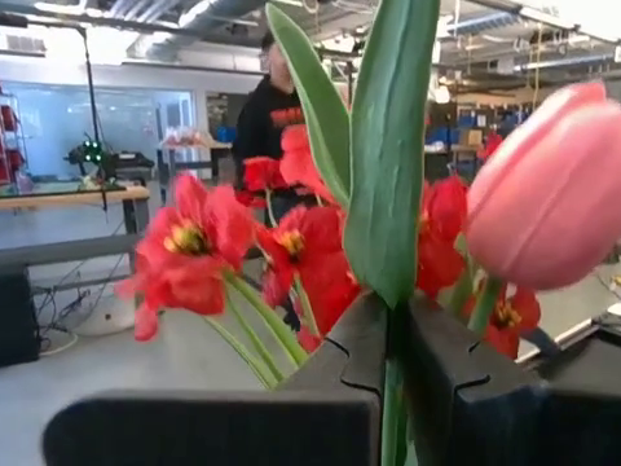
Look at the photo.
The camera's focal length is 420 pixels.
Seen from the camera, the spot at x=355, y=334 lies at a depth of 0.08 metres.
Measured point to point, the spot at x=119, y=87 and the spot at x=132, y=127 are 0.43 metres apart.
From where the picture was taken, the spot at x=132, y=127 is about 4.73 metres away.
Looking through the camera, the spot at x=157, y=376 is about 2.28 metres away.
